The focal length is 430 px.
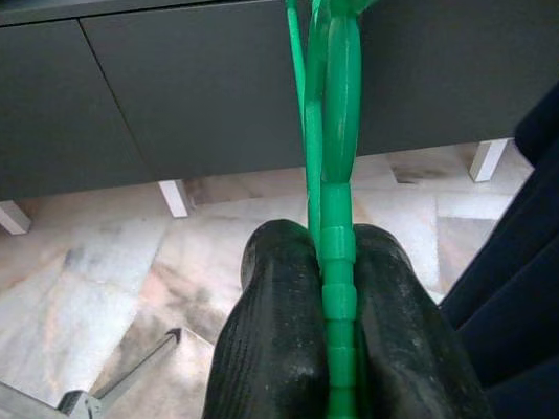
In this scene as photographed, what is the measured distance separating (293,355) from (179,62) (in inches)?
24.33

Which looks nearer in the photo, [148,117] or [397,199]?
[148,117]

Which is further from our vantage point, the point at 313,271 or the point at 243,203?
the point at 243,203

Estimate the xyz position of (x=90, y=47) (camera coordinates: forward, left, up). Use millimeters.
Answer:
(582, 257, 220)

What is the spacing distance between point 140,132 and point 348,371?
70.4 cm

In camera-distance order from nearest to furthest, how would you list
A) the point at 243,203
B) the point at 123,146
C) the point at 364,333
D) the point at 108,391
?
the point at 364,333, the point at 108,391, the point at 123,146, the point at 243,203

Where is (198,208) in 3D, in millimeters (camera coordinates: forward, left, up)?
(1025, 195, 1)

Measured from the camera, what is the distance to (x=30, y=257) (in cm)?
97.0

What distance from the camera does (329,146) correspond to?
0.08 meters

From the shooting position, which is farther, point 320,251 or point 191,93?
point 191,93

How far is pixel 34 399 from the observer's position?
1.398 feet

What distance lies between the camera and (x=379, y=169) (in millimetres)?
1049

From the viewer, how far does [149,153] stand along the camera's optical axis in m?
0.75

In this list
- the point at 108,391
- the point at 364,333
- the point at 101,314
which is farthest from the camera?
the point at 101,314

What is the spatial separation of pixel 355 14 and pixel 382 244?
4.0cm

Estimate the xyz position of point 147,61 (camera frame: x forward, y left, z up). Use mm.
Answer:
(605, 188, 210)

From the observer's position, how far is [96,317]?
0.87m

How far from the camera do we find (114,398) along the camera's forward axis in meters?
0.60

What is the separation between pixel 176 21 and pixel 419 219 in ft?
2.14

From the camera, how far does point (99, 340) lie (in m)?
0.84

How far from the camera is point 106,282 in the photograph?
3.009 feet

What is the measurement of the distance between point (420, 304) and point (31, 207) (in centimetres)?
118.2
